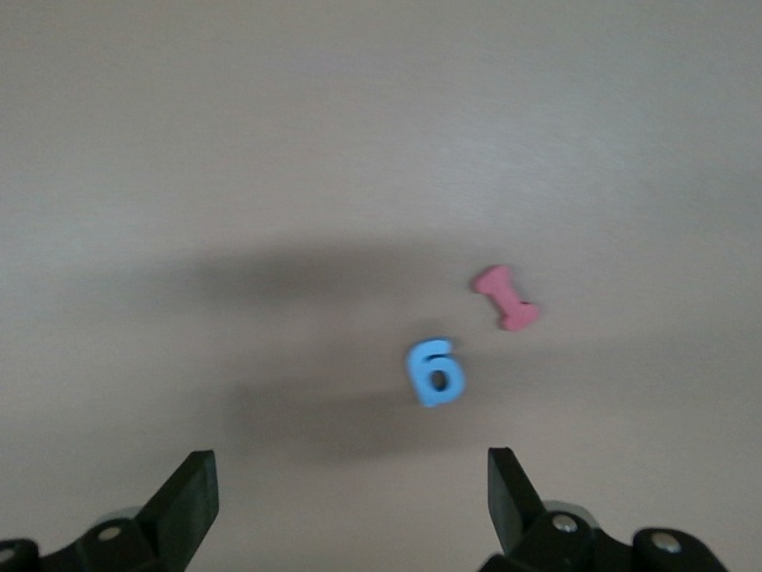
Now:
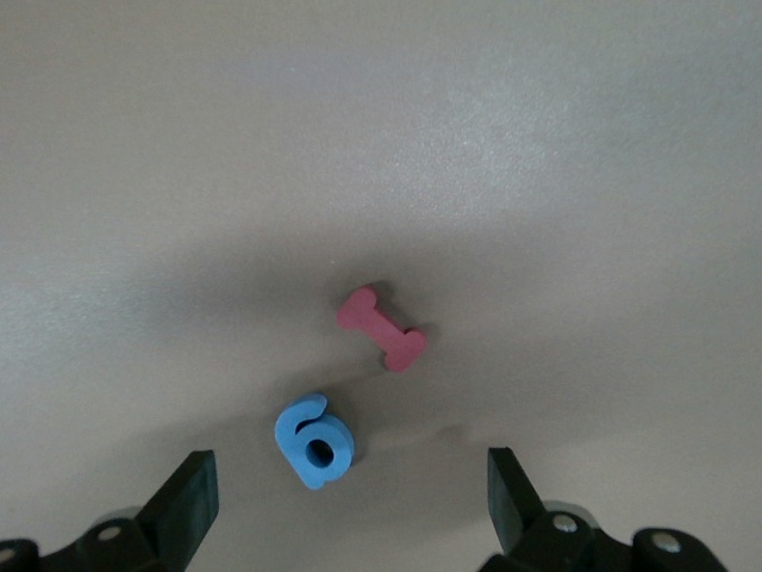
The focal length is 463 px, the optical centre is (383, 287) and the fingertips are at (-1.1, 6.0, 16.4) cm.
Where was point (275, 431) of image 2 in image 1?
[407, 358]
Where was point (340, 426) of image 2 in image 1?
[457, 364]
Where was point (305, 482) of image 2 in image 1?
[422, 400]
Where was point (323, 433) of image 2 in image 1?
[445, 366]
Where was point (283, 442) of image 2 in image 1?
[412, 367]
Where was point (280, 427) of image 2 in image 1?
[412, 355]
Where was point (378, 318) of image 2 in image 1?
[504, 290]
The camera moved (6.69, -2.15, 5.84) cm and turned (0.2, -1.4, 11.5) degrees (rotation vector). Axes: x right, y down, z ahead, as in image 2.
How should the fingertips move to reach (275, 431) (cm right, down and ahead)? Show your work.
In image 1: (407, 358)
Lens distortion: small
Without the rotation = (407, 358) rotated by (-0.2, 1.4, -11.5) degrees = (432, 352)
Parallax in x = 432 − 275 = 157 px
Pixels from centre = 432 − 383 = 49 px
Depth = (focal length × move right − pixels from centre × move ahead) / parallax = (463 × 6.69 − 49 × 5.84) / 157 = (3097.47 − 286.16) / 157 = 2811.31 / 157 = 17.9 cm
Right of the camera = (x − centre x) × depth / focal length = (275 − 383) × 17.9 / 463 = -4.2 cm
Down from the camera = (y − centre y) × depth / focal length = (431 − 287) × 17.9 / 463 = 5.6 cm
Offset = (right, down, depth) − fingertips = (-4.2, 5.6, 17.9) − (-1.1, 6.0, 16.4) = (-3.1, -0.4, 1.5) cm
Between the fingers? no
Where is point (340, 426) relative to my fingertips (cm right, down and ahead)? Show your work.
In image 1: (457, 364)
Lens distortion: small
Without the rotation = (457, 364) rotated by (-0.2, 1.4, -11.5) degrees = (483, 348)
Parallax in x = 483 − 340 = 143 px
Pixels from centre = 483 − 383 = 100 px
Depth = (focal length × move right − pixels from centre × move ahead) / parallax = (463 × 6.69 − 100 × 5.84) / 143 = (3097.47 − 584) / 143 = 2513.47 / 143 = 17.6 cm
Right of the camera = (x − centre x) × depth / focal length = (340 − 383) × 17.6 / 463 = -1.6 cm
Down from the camera = (y − centre y) × depth / focal length = (426 − 287) × 17.6 / 463 = 5.3 cm
Offset = (right, down, depth) − fingertips = (-1.6, 5.3, 17.6) − (-1.1, 6.0, 16.4) = (-0.5, -0.7, 1.2) cm
Between the fingers? maybe
